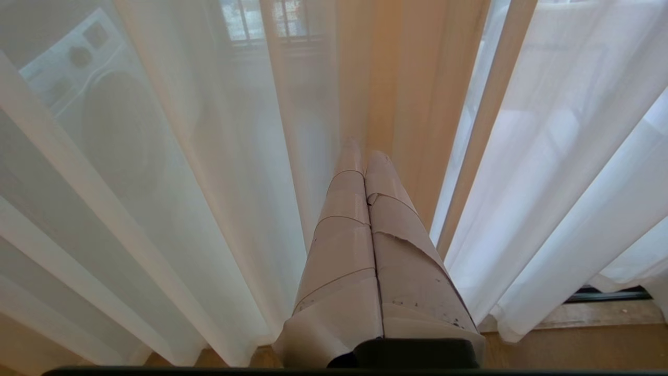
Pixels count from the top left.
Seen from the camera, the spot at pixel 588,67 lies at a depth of 47 cm.
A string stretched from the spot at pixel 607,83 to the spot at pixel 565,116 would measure 7 cm.
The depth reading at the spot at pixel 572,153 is 56 cm.
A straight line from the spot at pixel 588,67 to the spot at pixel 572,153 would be 15 cm long.
